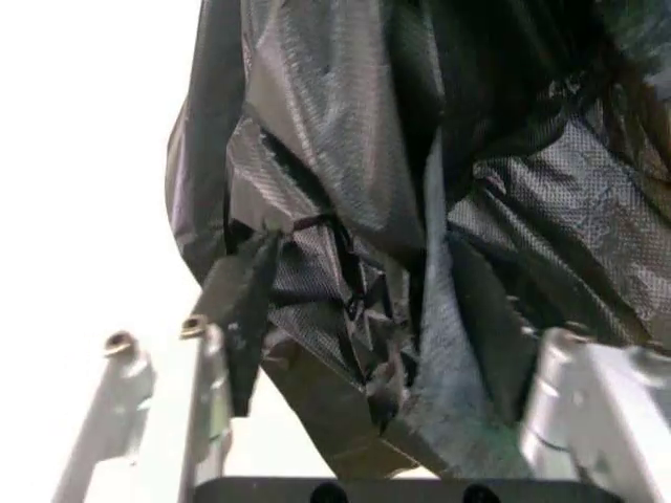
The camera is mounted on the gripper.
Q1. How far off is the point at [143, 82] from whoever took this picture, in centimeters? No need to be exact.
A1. 19 centimeters

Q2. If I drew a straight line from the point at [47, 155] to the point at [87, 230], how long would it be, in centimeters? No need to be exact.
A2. 4 centimeters

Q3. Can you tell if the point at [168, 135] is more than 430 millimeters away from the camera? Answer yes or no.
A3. no

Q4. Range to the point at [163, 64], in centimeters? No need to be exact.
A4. 19 centimeters

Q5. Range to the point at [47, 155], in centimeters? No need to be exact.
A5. 19 centimeters

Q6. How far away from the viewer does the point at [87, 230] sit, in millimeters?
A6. 211 millimeters

